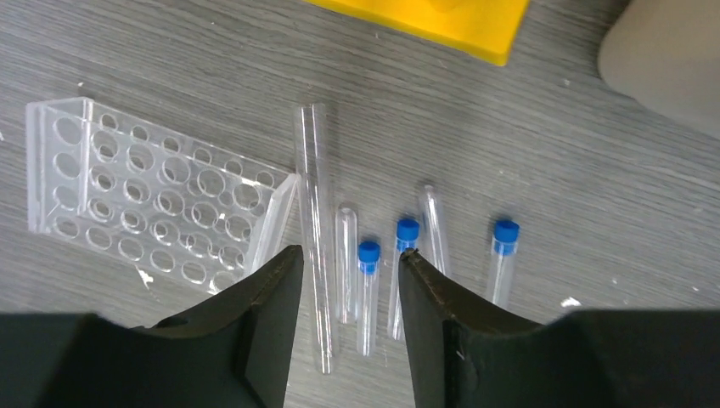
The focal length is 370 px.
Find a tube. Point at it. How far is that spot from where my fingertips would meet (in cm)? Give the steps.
Where the fingertips would meet: at (348, 253), depth ≈ 14.9 cm
Tube: at (311, 159), depth ≈ 20.9 cm
Forward = object depth - fingertip depth = 20.9 - 14.9 = 6.0 cm
Right of the fingertips ≈ -2.2 cm
Down from the fingertips ≈ -4.6 cm
Straight-line distance = √(forward² + right² + down²) = √(6.0² + (-2.2)² + (-4.6)²) = 7.9 cm
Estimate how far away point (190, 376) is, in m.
0.053
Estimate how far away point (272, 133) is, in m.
0.205
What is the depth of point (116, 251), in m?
0.248
